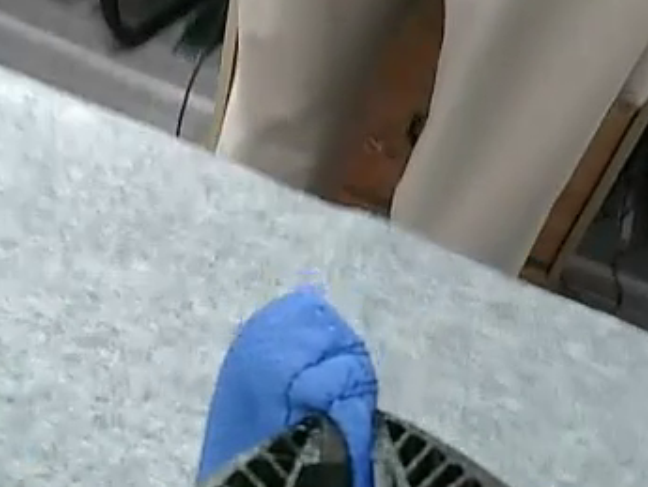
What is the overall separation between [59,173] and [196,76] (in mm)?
1083

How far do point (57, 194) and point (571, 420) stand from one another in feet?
0.724

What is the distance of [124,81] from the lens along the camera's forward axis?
1387mm

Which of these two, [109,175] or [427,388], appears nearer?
[427,388]

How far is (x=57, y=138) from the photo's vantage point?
1.244 feet

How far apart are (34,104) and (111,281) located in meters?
0.109

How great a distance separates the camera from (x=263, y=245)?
349 millimetres

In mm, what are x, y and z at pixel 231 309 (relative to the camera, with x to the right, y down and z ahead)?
(-35, 25, 324)

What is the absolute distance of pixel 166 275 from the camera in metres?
0.333

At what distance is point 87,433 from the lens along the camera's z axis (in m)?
0.281

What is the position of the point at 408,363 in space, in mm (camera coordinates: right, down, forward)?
(31, 45, 314)

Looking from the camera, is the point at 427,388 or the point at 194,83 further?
the point at 194,83

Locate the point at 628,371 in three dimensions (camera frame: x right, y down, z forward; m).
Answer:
(0.118, 0.049, 0.321)

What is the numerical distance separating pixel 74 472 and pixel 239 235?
11.9 centimetres

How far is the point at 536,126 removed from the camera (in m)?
0.601

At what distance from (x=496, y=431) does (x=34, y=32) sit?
132.8cm

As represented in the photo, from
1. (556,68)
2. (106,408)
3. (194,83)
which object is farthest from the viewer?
(194,83)

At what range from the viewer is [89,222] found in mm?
347

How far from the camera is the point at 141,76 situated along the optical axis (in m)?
1.403

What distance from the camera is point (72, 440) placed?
10.94 inches

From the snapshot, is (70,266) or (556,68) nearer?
(70,266)

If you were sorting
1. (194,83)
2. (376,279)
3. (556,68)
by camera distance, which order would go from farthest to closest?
(194,83), (556,68), (376,279)

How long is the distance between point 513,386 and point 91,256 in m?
0.168
